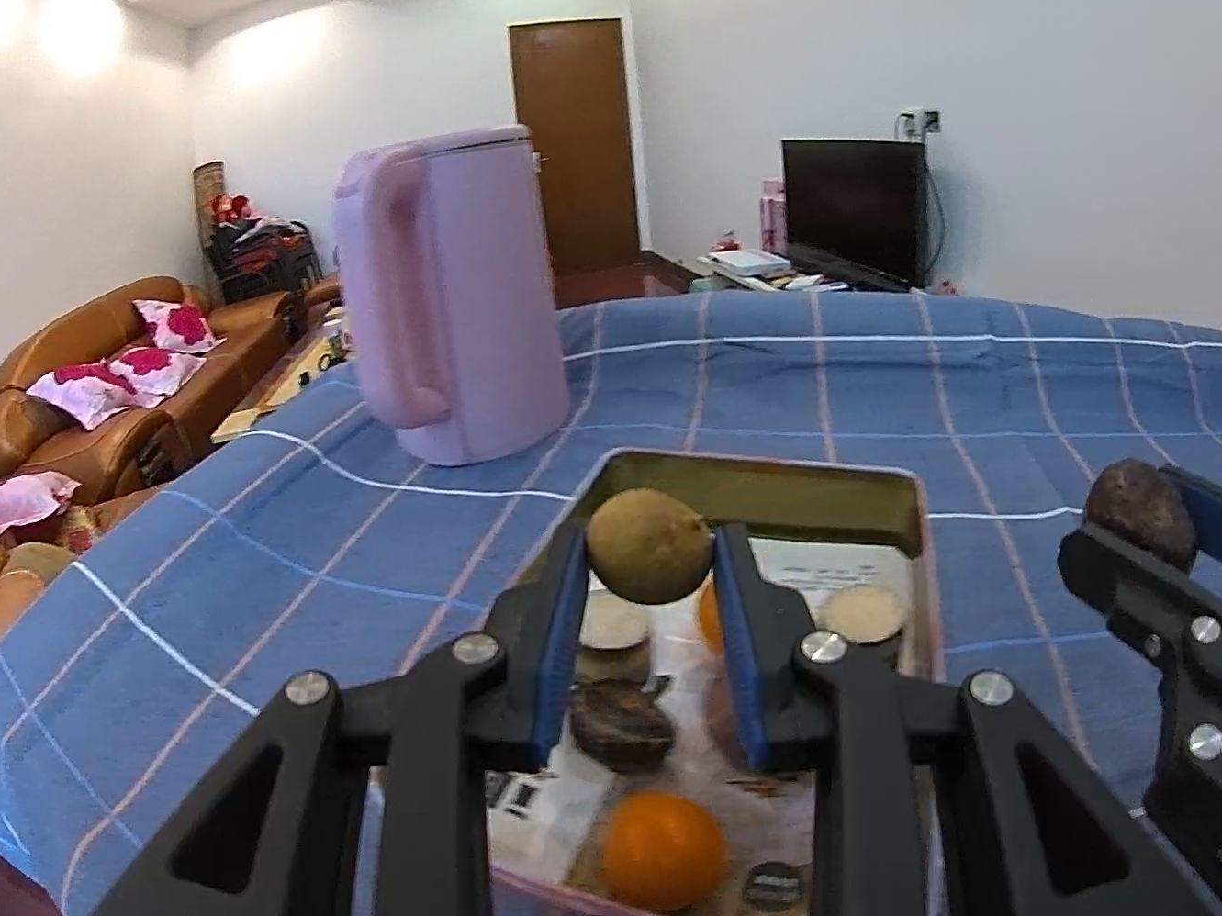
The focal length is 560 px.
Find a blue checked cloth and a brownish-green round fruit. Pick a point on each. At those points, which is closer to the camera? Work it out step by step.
Blue checked cloth: pixel (309, 544), depth ~ 27.7 cm
Brownish-green round fruit: pixel (646, 541), depth ~ 11.1 cm
Compare the depths: 11.1 < 27.7
Closer: brownish-green round fruit
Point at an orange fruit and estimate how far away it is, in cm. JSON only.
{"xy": [662, 859], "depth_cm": 11.1}
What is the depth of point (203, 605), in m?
0.213
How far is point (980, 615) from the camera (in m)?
0.203
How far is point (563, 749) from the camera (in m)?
0.169
